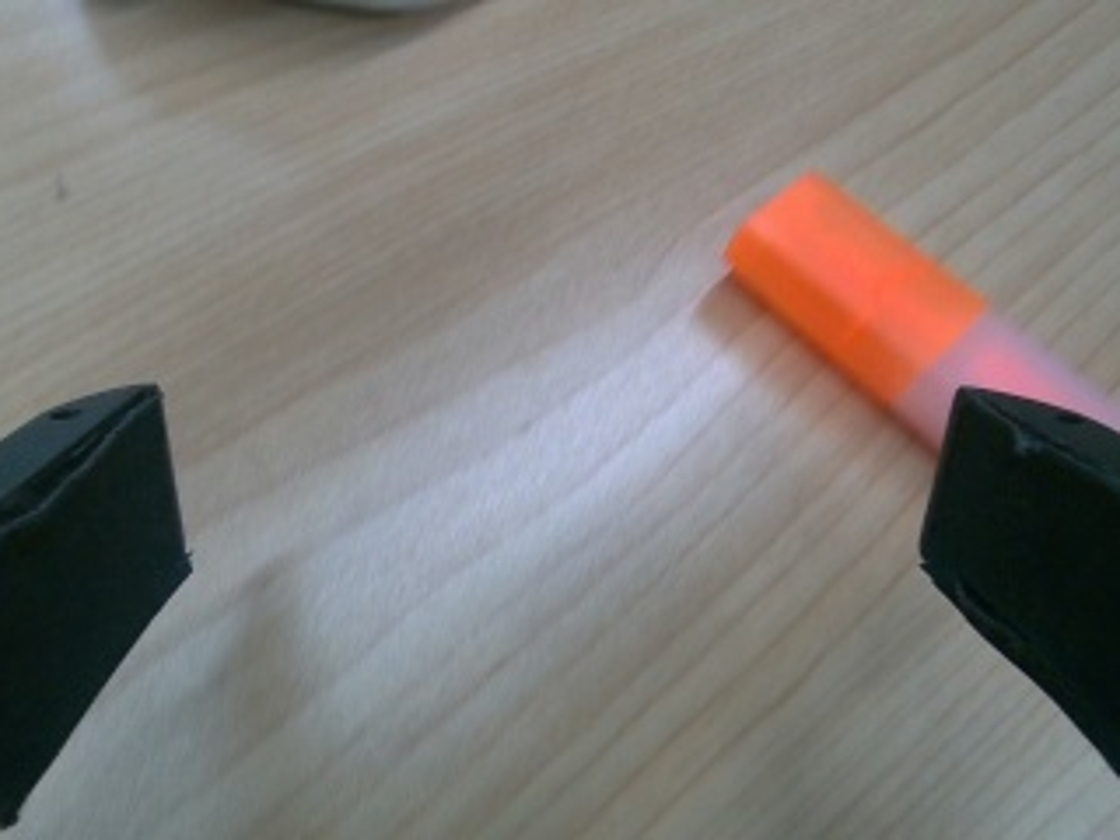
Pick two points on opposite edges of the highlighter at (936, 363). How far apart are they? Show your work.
Physical span ≈ 2.4 cm
Edge pixels: (896, 416), (984, 303)
Apparent span = √((984 - 896)² + (416 - 303)²) = 143 px
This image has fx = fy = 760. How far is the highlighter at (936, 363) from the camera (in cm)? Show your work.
Distance = focal length × physical span / apparent span = 760 × 2.4 / 143 = 12.8 cm
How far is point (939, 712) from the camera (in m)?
0.116
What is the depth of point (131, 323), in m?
0.138
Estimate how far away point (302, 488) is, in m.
0.127
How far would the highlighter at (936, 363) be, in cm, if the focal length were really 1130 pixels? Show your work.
Distance = focal length × physical span / apparent span = 1130 × 2.4 / 143 = 19.0 cm
